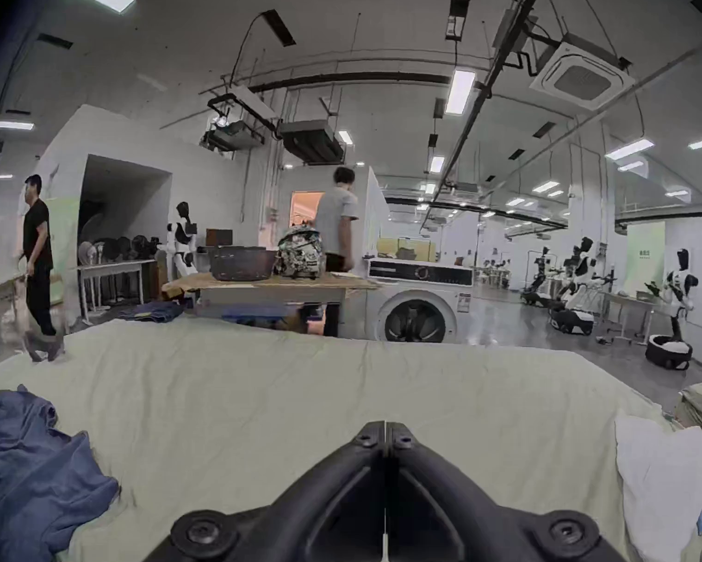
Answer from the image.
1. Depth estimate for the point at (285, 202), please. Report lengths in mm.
6676 mm
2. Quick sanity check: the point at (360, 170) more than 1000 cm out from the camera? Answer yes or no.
No
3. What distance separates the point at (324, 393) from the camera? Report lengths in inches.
21.3 in
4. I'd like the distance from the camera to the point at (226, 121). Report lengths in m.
4.684 m
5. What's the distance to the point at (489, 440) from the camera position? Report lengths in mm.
361 mm
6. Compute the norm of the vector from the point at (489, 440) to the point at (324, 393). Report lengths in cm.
35.6 cm
